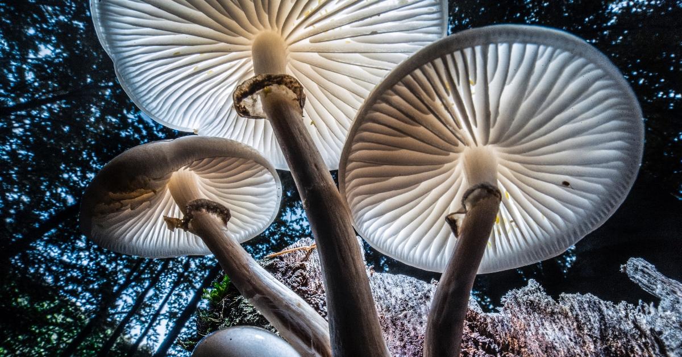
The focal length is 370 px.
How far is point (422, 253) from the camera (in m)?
0.09
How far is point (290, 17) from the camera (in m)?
0.08
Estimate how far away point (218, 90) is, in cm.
9.9
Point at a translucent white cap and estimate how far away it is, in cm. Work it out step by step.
Location: (507, 123)
Endpoints: (341, 185), (640, 109)
Size in the image = √((640 - 341)² + (185 - 109)²) = 309 px
Actual size ≈ 5.8 cm
Depth = focal length × actual size / size in the image = 370 × 5.8 / 309 = 6.9 cm
